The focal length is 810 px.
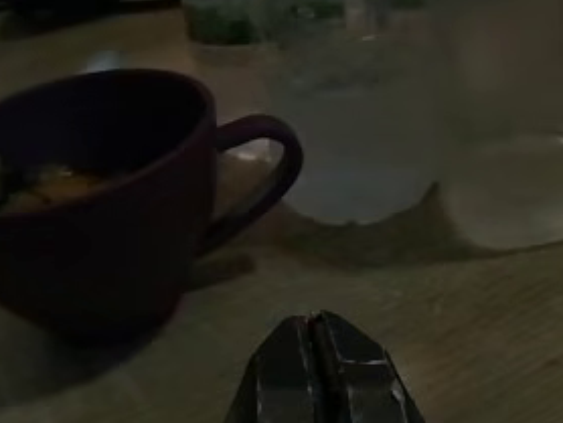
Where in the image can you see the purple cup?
[84,191]

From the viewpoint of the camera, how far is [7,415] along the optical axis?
22.9 centimetres

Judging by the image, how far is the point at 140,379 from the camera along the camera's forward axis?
0.231m

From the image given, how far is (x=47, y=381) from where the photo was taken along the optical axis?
0.239m

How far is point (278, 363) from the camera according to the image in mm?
93
